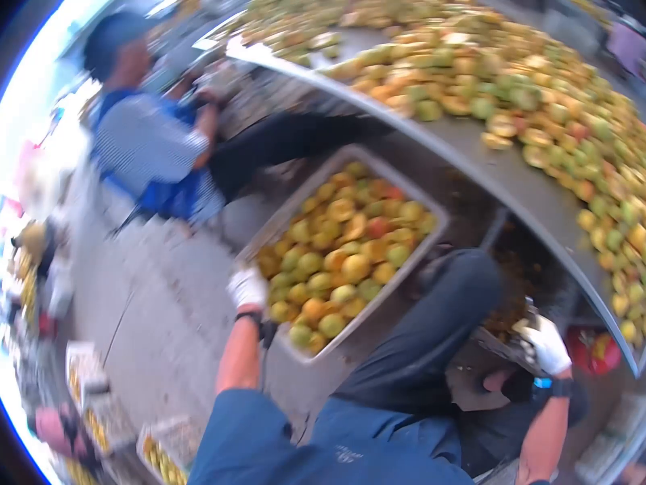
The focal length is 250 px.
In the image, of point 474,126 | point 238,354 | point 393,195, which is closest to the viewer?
point 238,354

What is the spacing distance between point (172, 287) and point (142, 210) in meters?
0.47

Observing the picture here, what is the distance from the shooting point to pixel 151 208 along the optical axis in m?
0.66

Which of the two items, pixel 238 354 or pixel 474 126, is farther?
pixel 474 126

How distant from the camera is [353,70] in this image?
539 mm

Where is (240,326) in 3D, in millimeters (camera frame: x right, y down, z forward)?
(-165, 162, 449)

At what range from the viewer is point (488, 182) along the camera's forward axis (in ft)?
1.28

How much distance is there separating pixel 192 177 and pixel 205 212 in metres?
0.12

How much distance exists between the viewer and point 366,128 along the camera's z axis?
935 mm

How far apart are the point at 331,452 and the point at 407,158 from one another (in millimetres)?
952

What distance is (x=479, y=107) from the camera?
42.9 cm

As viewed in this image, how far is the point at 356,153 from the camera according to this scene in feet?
2.18

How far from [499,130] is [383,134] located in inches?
22.30

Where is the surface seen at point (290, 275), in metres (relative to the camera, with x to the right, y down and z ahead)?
(-0.086, 0.085, 0.646)

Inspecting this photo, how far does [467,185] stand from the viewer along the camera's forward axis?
762 millimetres

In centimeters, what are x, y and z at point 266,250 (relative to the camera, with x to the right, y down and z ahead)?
(-15.8, 2.0, 67.7)

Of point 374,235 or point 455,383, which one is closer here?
point 374,235

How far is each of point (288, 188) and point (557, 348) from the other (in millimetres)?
980

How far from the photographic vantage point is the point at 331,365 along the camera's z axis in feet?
2.59

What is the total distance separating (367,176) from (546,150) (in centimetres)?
47.5

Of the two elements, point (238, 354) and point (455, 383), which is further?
point (455, 383)

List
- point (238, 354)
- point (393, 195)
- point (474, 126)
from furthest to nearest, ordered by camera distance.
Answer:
point (393, 195) > point (474, 126) > point (238, 354)

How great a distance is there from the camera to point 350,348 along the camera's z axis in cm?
77.0
